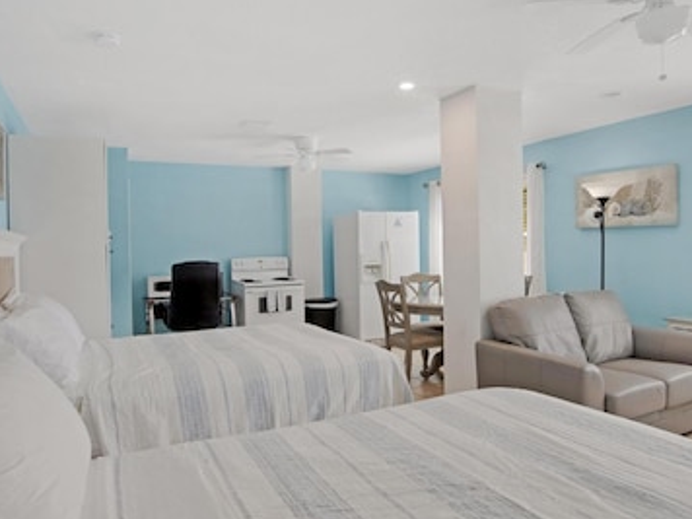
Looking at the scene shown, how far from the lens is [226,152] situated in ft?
19.6

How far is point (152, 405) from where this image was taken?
2.26m

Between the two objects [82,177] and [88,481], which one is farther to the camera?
[82,177]

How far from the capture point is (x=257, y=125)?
471 cm

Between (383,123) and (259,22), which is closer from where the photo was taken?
(259,22)

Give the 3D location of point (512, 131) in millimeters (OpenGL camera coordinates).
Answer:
(1190, 916, -3681)

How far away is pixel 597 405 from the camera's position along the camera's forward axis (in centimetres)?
278

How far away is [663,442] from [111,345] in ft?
9.45

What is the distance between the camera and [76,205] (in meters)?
3.61

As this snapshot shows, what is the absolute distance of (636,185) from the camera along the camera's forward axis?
4.57 meters

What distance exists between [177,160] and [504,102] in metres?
4.19

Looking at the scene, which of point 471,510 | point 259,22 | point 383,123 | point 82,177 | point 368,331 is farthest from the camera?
point 368,331

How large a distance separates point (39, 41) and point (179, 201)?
3.92m

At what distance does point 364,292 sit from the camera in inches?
267

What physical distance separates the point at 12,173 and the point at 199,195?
128 inches

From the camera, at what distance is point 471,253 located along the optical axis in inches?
144

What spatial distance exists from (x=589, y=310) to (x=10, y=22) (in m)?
3.77

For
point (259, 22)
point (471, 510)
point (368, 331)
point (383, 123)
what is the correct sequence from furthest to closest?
point (368, 331) → point (383, 123) → point (259, 22) → point (471, 510)

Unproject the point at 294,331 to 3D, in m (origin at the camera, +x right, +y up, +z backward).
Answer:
(-0.34, -0.49, -3.53)

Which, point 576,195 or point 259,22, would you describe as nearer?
point 259,22

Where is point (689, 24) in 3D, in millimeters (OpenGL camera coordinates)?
(1447, 991, -2151)

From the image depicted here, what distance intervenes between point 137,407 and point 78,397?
234 millimetres

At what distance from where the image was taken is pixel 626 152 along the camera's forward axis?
15.3ft
